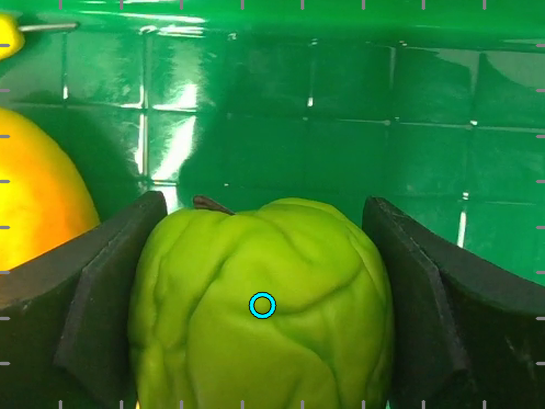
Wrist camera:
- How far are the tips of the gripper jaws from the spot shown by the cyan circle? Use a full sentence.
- The separation between the fingertips and the spot shown by the cyan circle measures 0.063 metres.
